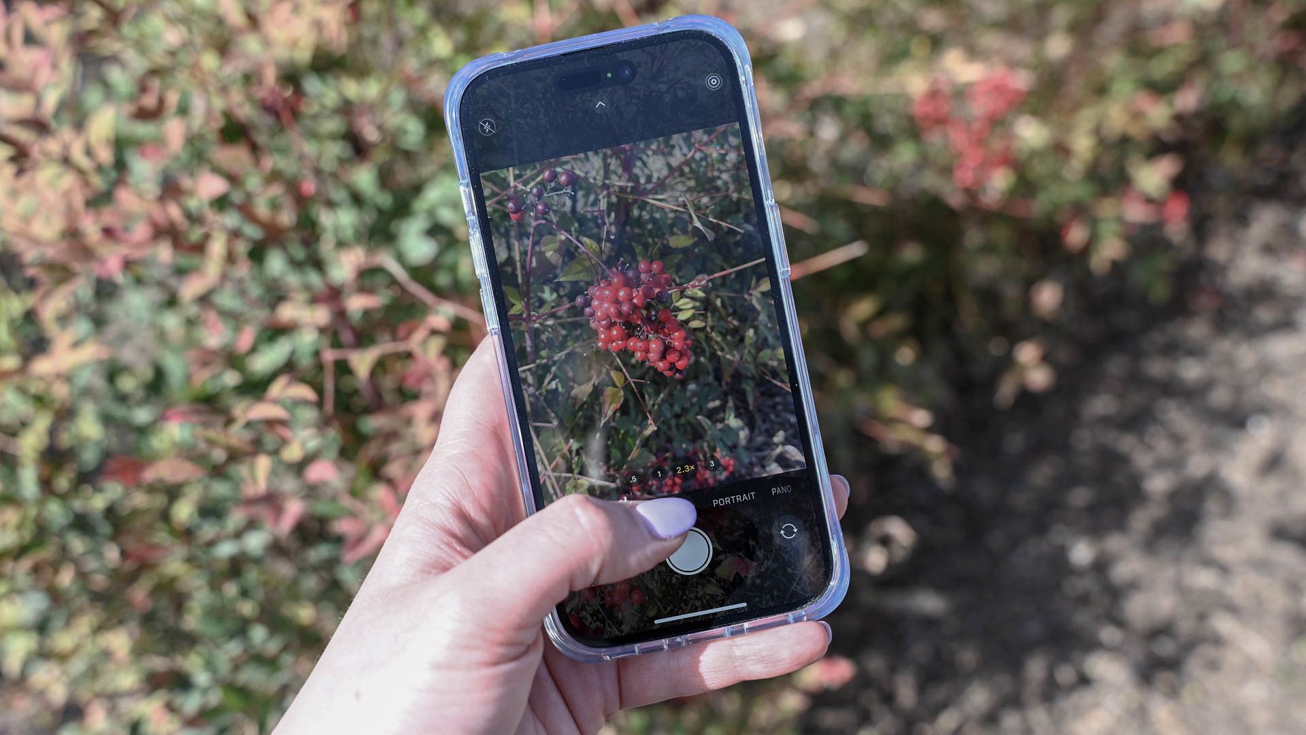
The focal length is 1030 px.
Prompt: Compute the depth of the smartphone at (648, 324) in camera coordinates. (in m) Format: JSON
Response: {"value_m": 0.248}

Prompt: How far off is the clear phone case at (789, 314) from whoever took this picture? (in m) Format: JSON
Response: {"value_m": 0.253}

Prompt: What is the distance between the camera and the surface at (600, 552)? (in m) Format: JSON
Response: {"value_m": 0.221}

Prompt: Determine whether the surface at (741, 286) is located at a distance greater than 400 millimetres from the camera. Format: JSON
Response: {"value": false}

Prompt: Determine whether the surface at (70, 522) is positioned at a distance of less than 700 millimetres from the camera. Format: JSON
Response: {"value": true}

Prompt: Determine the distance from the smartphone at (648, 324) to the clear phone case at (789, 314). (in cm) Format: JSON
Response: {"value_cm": 3.5}

